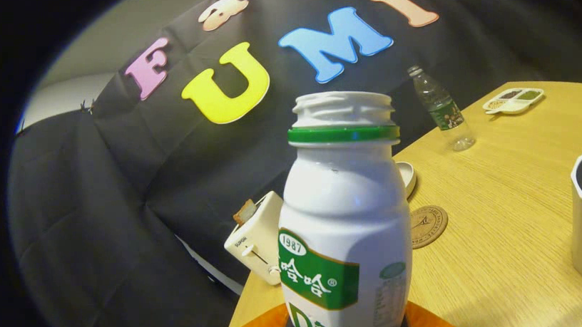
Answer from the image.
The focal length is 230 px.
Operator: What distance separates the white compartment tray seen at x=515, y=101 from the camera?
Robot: 14.4 inches
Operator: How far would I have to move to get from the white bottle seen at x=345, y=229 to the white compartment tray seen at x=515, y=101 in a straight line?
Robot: 25.2 inches
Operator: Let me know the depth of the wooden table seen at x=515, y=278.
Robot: 3.8 inches
